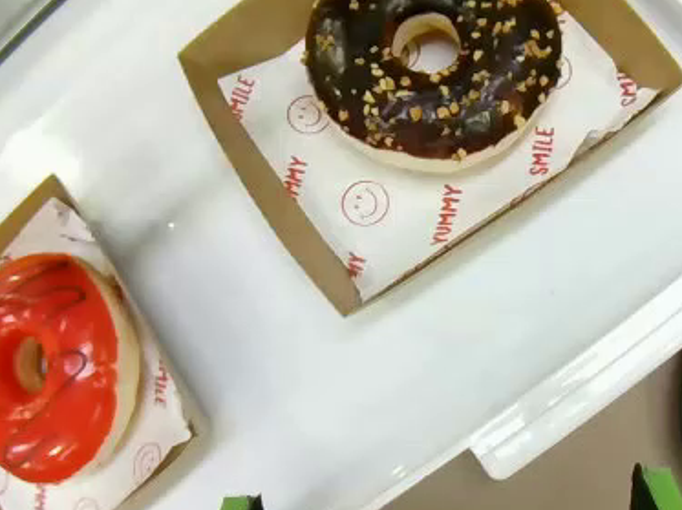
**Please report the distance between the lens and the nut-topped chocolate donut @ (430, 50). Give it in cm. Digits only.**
24.7

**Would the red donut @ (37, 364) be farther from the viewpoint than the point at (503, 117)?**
Yes

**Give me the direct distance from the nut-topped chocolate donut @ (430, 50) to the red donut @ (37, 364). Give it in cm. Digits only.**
20.3

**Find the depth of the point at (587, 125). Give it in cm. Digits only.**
23.2

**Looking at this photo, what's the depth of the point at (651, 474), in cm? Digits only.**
12.5

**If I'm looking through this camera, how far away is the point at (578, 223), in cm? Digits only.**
22.9

